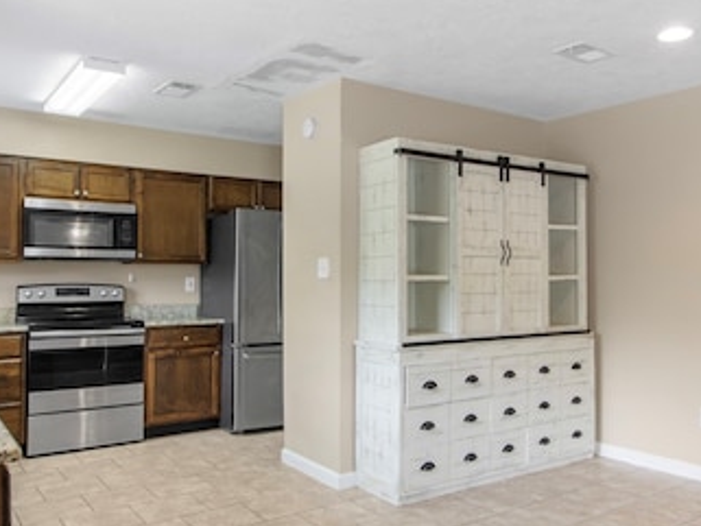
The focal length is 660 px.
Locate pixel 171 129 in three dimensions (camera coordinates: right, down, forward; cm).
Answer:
(-144, -108, 557)

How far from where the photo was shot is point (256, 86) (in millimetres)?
4216

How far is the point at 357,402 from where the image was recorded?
394 centimetres

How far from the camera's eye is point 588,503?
3534 mm

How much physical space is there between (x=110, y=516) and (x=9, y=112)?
306 cm

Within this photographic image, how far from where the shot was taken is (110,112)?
5.07 metres

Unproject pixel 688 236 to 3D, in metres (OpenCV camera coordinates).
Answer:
(2.12, -0.16, 3.98)

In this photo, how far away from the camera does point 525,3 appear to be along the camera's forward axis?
9.35 feet

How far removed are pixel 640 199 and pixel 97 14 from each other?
335 cm

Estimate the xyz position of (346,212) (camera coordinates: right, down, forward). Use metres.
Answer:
(-0.01, -0.30, 3.97)

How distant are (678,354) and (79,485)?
3.75 m

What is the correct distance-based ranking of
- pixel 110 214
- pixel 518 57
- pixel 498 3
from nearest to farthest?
pixel 498 3
pixel 518 57
pixel 110 214

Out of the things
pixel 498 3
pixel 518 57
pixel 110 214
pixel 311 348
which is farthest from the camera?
pixel 110 214

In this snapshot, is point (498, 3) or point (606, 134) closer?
point (498, 3)

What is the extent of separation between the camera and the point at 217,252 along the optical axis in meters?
5.55

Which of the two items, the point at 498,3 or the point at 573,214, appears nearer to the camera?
the point at 498,3

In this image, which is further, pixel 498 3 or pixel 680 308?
pixel 680 308

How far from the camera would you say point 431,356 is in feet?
12.2

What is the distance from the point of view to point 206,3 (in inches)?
118

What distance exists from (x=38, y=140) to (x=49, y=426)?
207 centimetres

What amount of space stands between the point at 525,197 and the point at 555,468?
69.6 inches

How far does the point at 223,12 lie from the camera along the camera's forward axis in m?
3.07

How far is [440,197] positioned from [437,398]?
1235 mm
